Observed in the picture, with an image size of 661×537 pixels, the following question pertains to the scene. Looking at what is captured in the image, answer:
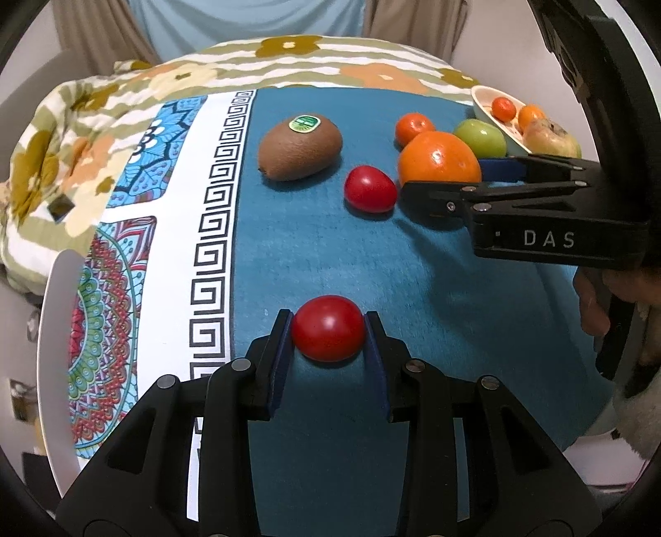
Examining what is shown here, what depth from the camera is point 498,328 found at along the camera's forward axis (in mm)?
134

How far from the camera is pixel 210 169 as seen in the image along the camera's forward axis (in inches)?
7.13

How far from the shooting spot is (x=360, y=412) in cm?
11.0

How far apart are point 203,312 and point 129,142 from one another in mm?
695

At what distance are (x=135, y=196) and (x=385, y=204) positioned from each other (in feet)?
0.65

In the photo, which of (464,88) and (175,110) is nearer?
(175,110)

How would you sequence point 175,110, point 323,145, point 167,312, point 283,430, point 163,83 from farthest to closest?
1. point 163,83
2. point 175,110
3. point 323,145
4. point 167,312
5. point 283,430

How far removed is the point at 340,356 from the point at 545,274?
0.607 ft

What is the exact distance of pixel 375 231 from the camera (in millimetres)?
163

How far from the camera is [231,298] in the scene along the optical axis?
0.14 m

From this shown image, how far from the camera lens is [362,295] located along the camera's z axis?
5.55 inches

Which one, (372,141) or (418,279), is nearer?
(418,279)

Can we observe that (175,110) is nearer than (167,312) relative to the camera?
No

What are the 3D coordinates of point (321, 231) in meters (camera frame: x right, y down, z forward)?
(-0.005, -0.013, 0.160)

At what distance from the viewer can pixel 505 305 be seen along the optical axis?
141 millimetres

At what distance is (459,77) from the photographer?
751mm

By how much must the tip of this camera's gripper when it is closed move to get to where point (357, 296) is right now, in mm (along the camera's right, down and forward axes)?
(16, -10, 10)

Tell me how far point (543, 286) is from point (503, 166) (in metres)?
0.10

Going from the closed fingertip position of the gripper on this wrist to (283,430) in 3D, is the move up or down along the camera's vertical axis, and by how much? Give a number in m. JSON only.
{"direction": "down", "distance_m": 0.053}

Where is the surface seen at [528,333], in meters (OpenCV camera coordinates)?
(0.139, 0.057, 0.131)

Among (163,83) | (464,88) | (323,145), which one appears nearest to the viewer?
(323,145)

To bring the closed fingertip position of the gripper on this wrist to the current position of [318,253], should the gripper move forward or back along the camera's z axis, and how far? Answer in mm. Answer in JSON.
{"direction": "forward", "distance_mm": 22}

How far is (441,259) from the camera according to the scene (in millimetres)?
155

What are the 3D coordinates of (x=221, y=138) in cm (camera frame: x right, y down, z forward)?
(-9.8, -10.4, 20.1)

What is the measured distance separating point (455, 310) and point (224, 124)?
25.3 cm

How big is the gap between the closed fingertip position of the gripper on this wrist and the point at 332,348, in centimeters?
3.0

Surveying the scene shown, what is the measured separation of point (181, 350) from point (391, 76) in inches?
35.56
